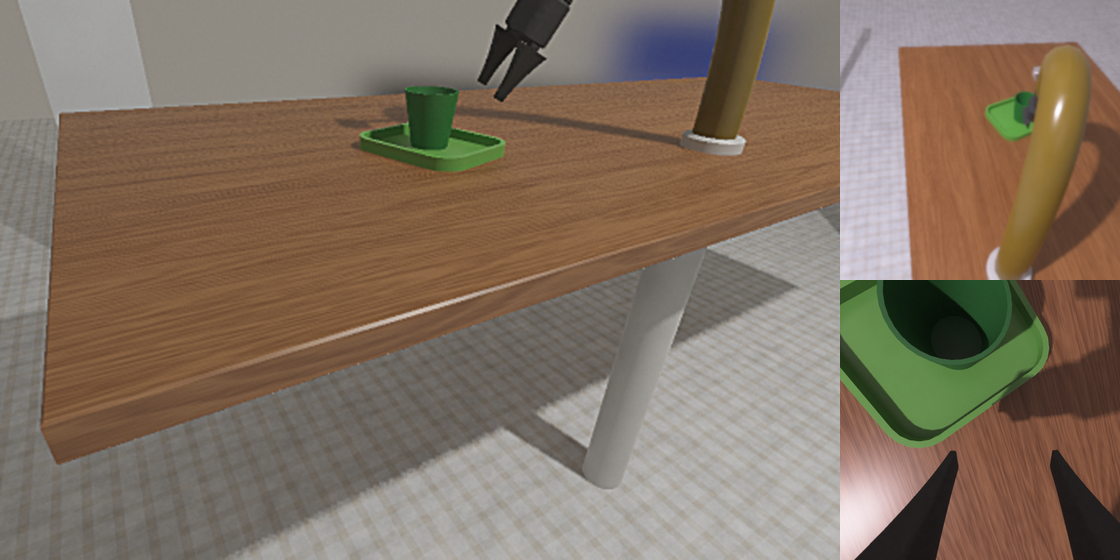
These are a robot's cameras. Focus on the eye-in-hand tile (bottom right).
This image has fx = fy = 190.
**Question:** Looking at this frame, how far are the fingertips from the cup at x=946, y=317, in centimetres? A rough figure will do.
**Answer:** approx. 14 centimetres

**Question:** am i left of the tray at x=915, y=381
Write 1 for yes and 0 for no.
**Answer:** 0

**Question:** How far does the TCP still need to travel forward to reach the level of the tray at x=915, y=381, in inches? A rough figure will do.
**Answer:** approx. 3 inches

